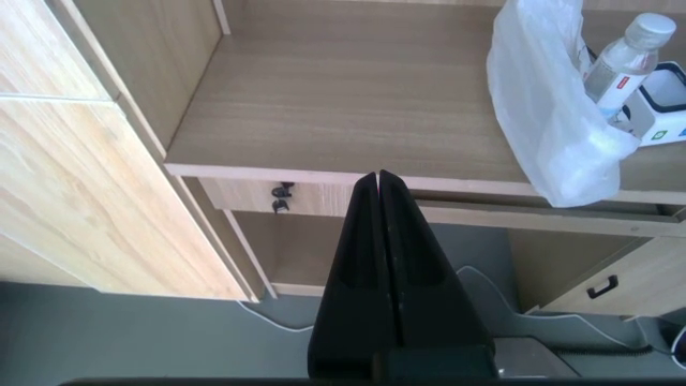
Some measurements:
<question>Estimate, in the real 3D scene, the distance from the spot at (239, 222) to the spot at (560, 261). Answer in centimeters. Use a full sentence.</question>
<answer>A straight line from the spot at (239, 222) to the spot at (560, 261) would be 78.3 centimeters long.</answer>
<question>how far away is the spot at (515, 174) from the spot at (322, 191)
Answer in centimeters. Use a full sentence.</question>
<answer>The segment joining the spot at (322, 191) and the spot at (515, 174) has a length of 28.4 centimeters.</answer>
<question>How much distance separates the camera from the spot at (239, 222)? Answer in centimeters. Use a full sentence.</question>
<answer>From the lens, the spot at (239, 222) is about 72.6 centimeters away.</answer>
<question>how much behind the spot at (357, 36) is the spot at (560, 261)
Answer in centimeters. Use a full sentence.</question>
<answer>Subtracting the depth of the spot at (357, 36) from that of the spot at (560, 261) gives 20.7 centimeters.</answer>
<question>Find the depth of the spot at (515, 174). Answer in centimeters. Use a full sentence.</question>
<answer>The spot at (515, 174) lies at roughly 50.1 centimeters from the camera.</answer>
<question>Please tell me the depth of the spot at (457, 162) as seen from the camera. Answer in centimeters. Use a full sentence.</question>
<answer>The spot at (457, 162) appears at a camera distance of 51.1 centimeters.</answer>
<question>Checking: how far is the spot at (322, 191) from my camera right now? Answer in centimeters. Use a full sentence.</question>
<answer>The spot at (322, 191) has a depth from the camera of 56.7 centimeters.</answer>
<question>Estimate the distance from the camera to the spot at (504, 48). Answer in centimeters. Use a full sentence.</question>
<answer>Relative to the camera, the spot at (504, 48) sits at a depth of 54.0 centimeters.</answer>
